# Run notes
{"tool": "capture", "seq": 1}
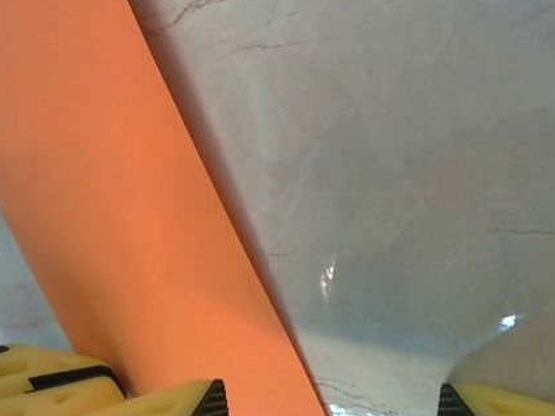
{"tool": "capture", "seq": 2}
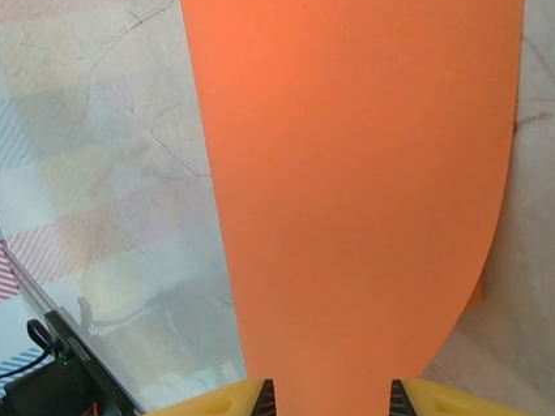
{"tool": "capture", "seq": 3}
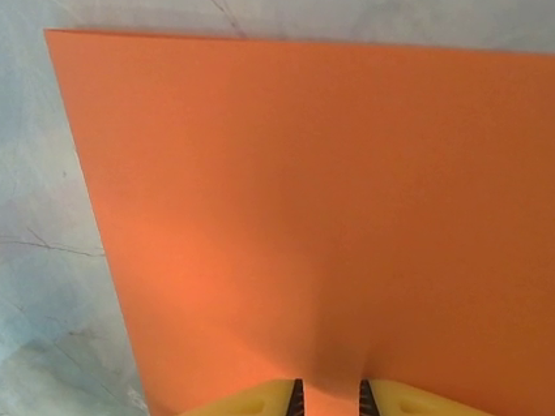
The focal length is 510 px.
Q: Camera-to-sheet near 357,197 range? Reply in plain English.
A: Around 74 mm.
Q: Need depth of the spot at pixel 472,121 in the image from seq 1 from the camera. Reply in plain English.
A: It's roughly 70 mm from the lens.
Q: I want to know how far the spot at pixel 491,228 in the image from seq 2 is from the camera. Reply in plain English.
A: It's roughly 87 mm from the lens.
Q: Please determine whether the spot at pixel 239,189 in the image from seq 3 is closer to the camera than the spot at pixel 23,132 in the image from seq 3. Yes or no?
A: yes
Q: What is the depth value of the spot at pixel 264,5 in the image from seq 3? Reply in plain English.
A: Approximately 71 mm.
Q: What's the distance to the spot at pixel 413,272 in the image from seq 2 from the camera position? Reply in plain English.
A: That's 105 mm.
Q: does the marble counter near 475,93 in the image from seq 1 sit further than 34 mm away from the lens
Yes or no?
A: yes
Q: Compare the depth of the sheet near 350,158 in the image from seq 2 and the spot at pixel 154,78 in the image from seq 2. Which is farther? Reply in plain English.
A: The spot at pixel 154,78 in the image from seq 2, by depth.
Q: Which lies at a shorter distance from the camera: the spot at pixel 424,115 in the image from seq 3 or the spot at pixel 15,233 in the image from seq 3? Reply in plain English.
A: The spot at pixel 424,115 in the image from seq 3 is nearer.
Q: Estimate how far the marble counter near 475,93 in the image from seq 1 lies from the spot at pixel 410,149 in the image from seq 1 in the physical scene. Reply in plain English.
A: ~13 mm
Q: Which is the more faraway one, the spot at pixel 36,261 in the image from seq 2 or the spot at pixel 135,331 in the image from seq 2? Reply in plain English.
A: The spot at pixel 36,261 in the image from seq 2 is more distant.
